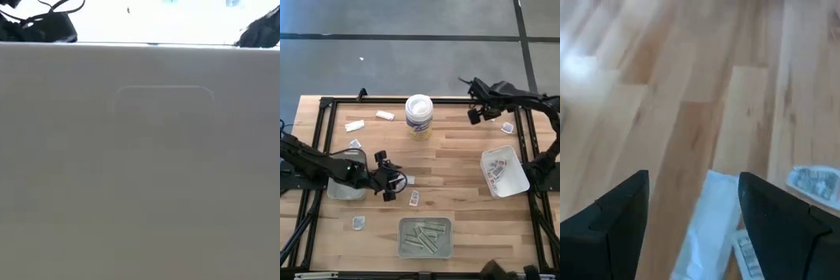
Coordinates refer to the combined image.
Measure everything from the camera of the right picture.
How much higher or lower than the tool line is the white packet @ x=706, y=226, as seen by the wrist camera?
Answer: 6.7 centimetres down
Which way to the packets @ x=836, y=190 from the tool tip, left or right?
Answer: right
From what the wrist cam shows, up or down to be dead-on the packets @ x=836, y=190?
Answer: down
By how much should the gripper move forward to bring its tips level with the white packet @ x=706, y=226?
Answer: 5.8 centimetres
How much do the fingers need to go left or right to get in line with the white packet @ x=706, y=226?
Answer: 1.3 centimetres to the right
